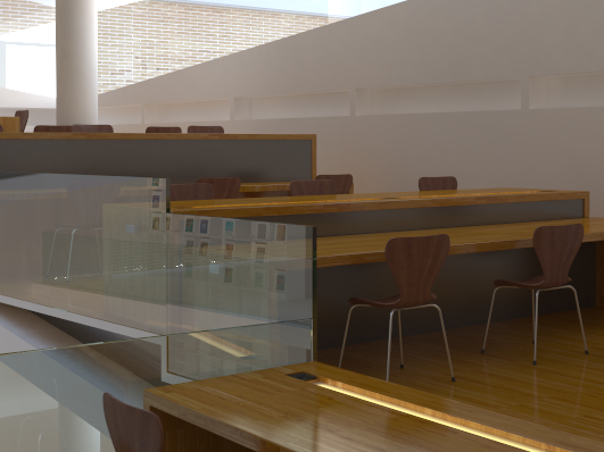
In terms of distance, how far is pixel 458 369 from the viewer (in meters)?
4.96

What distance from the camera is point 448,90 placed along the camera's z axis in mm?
8901

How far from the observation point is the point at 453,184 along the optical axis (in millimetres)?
7529

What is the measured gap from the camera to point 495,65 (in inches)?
320

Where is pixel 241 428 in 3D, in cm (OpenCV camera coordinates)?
(-18, 62, 315)

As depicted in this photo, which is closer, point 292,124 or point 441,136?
point 441,136

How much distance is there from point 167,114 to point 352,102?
13.5 feet

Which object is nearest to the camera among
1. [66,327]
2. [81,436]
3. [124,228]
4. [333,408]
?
[333,408]

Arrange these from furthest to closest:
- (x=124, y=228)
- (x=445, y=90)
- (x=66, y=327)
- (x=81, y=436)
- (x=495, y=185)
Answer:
(x=445, y=90), (x=495, y=185), (x=66, y=327), (x=124, y=228), (x=81, y=436)

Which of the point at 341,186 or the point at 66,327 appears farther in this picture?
the point at 341,186

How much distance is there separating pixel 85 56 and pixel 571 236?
678 centimetres

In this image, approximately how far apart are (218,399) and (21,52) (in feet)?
40.1

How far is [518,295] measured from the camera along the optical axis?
20.9 feet

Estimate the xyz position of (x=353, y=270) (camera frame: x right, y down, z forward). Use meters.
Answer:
(0.28, 0.25, 5.57)

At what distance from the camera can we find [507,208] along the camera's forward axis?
20.8ft

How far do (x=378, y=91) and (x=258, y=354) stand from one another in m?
6.05

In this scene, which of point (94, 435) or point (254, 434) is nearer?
point (254, 434)

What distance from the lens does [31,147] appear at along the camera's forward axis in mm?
7432

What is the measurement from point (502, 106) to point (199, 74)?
470cm

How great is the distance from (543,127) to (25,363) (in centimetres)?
524

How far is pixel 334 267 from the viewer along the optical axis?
5.49 metres

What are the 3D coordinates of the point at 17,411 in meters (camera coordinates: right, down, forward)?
(-0.96, 0.63, 3.52)

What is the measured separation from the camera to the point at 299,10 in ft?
34.4
